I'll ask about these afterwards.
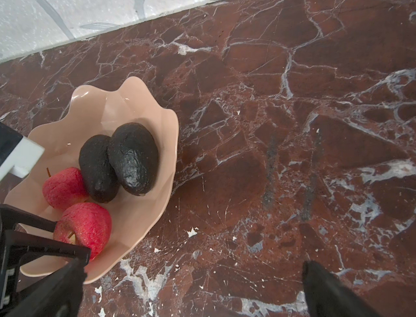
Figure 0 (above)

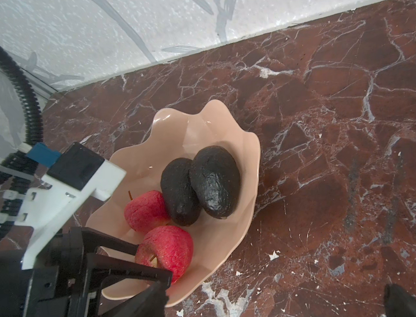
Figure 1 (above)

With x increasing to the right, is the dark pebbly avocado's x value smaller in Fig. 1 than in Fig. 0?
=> no
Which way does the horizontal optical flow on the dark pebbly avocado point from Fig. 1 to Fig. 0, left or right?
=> left
